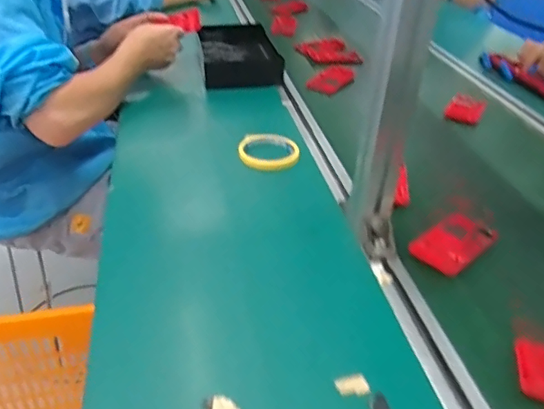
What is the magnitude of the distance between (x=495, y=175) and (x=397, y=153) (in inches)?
12.35

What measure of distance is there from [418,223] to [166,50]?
0.576 metres

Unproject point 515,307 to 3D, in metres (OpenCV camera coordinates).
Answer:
(0.254, 0.107, 0.530)

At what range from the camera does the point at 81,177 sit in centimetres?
101.1

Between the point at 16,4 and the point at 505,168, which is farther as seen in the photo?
the point at 505,168

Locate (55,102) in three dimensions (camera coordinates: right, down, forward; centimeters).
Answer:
(-32.1, -15.1, 75.4)

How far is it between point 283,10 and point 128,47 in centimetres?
68.5

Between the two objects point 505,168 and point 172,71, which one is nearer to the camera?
point 505,168

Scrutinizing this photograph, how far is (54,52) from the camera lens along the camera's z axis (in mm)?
754

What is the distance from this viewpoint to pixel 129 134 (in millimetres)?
779

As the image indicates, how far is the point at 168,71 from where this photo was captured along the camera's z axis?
1.022 meters

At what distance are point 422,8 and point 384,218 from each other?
0.236m

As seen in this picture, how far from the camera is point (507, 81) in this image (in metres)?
1.117

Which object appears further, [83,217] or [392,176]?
[83,217]

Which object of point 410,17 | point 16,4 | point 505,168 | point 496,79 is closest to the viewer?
point 410,17

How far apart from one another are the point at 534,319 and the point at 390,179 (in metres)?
0.206

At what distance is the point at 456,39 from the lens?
1.856m

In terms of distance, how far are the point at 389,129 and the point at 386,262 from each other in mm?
153

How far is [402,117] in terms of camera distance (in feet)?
1.770

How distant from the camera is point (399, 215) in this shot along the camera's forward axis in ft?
2.159

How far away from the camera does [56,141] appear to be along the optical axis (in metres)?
0.816

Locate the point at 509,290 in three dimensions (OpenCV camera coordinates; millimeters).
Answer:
(259, 93, 552)

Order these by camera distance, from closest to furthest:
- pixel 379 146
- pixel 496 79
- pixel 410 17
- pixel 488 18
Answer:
pixel 410 17
pixel 379 146
pixel 496 79
pixel 488 18
